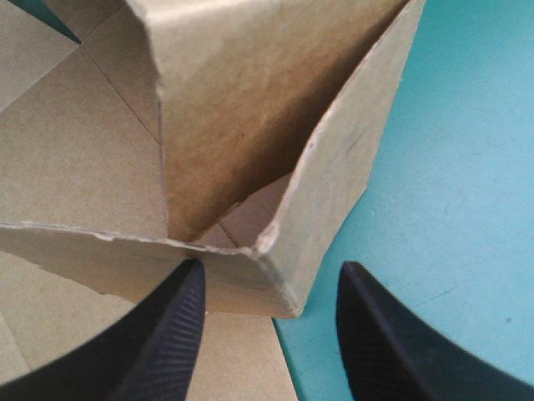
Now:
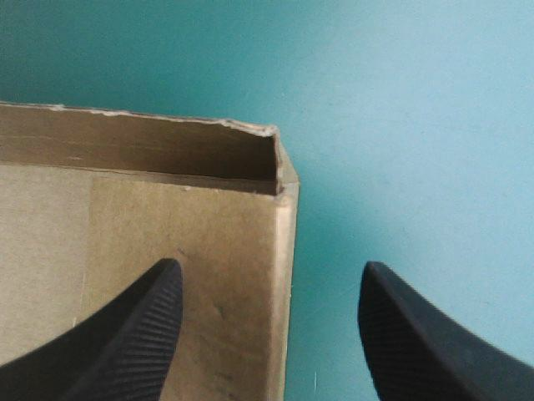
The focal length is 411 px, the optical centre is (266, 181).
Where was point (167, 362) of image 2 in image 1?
on the gripper
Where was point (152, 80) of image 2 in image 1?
out of view
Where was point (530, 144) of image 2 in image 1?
out of view
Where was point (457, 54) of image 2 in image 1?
out of view
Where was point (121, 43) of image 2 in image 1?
out of view
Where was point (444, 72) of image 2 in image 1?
out of view
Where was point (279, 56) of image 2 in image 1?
out of view
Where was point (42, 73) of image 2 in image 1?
out of view
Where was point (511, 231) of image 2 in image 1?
out of view
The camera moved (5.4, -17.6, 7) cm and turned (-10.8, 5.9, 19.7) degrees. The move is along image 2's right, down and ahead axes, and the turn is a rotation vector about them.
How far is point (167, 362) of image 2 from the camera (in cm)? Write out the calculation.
In image 1: it moves with the camera, so can't triangulate
Estimated depth: about 10.9 cm
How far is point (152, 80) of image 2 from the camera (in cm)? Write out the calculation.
In image 1: out of view, so can't triangulate
Estimated depth: about 22.5 cm
